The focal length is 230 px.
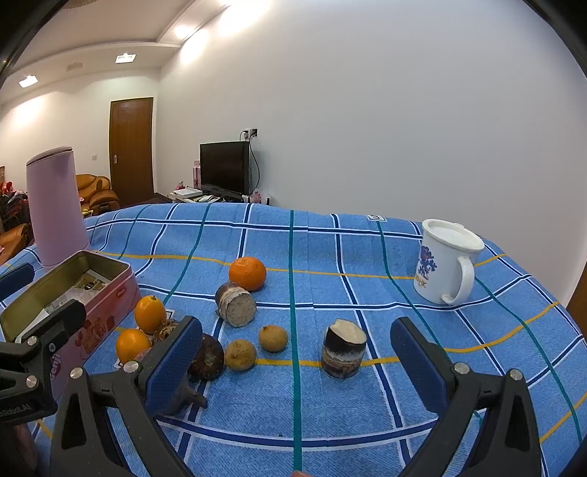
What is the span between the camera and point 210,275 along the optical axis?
293 mm

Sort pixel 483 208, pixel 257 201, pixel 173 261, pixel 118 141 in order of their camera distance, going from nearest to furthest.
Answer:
pixel 173 261 → pixel 483 208 → pixel 257 201 → pixel 118 141

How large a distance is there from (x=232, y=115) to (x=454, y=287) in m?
2.185

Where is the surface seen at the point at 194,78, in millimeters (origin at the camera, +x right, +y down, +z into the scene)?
(-1248, -2057, 2165)

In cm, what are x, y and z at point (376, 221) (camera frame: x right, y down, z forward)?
(14.7, -3.1, 38.3)

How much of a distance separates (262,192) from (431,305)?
1698 millimetres

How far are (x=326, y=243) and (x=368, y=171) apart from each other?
1.031m

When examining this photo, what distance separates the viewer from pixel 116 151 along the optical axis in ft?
9.612

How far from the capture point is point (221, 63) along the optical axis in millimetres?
1797

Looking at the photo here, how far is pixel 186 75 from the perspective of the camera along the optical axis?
90.60 inches

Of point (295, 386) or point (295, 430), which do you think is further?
point (295, 386)

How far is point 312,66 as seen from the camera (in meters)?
1.233

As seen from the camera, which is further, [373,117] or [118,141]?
[118,141]

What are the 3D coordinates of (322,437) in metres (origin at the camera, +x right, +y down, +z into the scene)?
(0.020, 0.137, 0.112)

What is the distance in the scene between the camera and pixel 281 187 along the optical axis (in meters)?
1.693

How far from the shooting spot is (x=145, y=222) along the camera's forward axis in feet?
1.209

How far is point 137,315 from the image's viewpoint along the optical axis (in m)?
0.177

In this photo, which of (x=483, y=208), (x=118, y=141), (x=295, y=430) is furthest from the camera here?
(x=118, y=141)

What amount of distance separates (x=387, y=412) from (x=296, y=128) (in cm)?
162.3

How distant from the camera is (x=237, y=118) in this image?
5.990 feet

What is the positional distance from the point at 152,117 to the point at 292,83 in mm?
3467

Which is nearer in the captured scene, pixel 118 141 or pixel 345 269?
pixel 345 269

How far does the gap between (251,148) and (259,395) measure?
1.748 meters
